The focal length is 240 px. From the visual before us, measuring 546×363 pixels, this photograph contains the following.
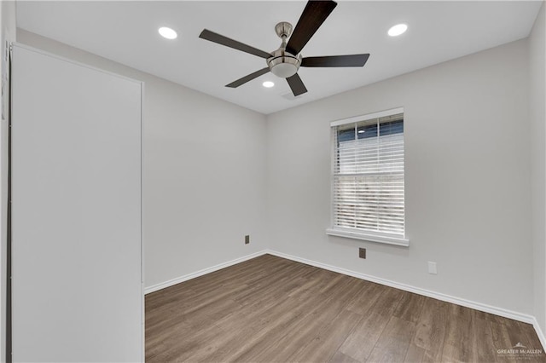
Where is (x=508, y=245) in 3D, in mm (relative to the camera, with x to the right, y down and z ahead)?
(2247, 616, 2299)

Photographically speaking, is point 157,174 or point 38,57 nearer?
point 38,57

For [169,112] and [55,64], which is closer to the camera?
[55,64]

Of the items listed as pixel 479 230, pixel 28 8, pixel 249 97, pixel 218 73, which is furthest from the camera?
pixel 249 97

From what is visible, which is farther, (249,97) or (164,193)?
(249,97)

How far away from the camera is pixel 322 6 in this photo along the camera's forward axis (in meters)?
1.35

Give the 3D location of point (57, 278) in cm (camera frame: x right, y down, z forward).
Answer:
(-106, 48, 118)

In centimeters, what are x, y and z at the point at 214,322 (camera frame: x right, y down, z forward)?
(-55, 132, 225)

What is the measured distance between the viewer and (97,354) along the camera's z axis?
130cm

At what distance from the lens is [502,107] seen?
234cm

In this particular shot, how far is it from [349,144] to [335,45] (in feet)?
5.00

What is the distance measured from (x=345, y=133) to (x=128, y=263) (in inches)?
124

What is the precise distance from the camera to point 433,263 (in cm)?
271

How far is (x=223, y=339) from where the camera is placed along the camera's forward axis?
2.00 m

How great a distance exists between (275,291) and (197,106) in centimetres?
271

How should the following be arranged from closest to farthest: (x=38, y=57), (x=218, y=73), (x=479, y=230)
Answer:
(x=38, y=57), (x=479, y=230), (x=218, y=73)

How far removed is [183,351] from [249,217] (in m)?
2.42

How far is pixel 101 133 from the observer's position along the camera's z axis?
1.34 metres

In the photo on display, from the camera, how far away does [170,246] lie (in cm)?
309

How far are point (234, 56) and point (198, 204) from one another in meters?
1.98

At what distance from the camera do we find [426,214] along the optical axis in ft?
9.06

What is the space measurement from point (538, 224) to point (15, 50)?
11.9 feet

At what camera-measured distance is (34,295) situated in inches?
44.1
